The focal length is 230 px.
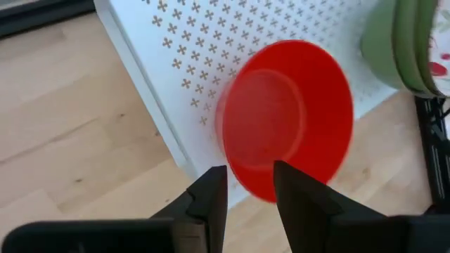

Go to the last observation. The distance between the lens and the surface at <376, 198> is 21.4 in.
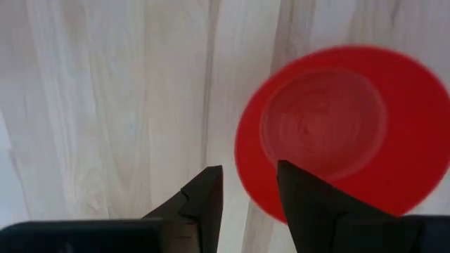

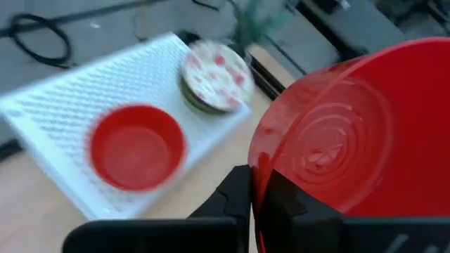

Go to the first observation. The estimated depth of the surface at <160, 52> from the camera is 6.8 in.
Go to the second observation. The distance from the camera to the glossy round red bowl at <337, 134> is 6.4 in.
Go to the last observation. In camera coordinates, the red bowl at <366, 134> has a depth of 5.4 in.
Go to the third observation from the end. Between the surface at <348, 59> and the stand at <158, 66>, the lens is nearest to the stand at <158, 66>.
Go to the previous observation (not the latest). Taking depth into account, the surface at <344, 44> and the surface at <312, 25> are 1.0 in apart.
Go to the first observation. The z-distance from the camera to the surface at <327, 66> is 7.1 in.
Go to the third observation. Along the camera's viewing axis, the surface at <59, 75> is 13.1 in out.
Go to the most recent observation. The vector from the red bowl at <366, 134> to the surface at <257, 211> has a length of 3.7 in.
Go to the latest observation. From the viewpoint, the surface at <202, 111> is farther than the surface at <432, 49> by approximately 11.8 in.
